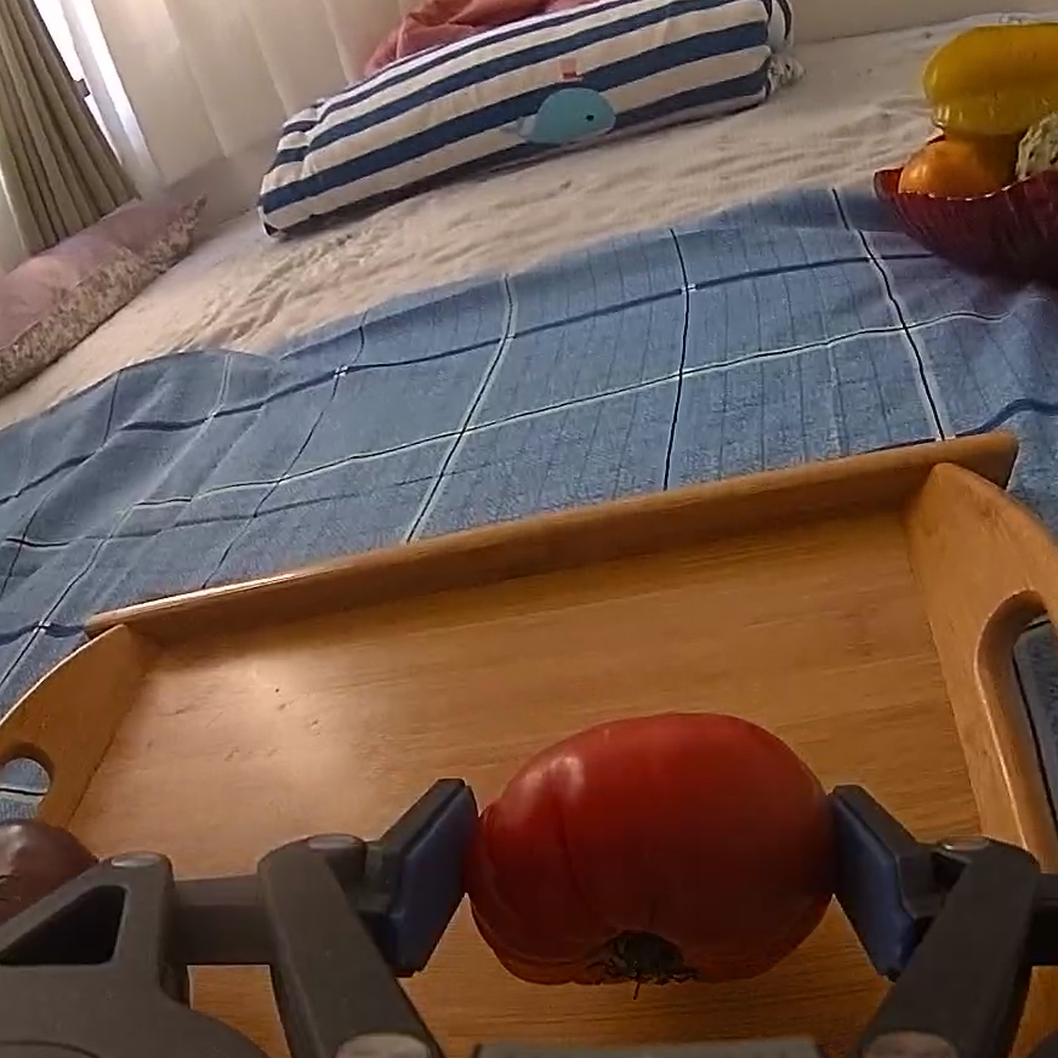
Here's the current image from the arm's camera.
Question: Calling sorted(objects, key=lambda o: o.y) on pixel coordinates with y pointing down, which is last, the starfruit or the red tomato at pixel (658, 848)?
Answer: the red tomato

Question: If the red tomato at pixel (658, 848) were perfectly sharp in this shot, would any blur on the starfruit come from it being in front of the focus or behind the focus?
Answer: behind the focus

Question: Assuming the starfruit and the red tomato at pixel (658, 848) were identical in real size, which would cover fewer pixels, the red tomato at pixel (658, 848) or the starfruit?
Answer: the starfruit

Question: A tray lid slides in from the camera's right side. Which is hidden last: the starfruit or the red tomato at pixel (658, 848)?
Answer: the red tomato

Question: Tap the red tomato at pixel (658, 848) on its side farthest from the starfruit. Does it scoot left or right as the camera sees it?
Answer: right

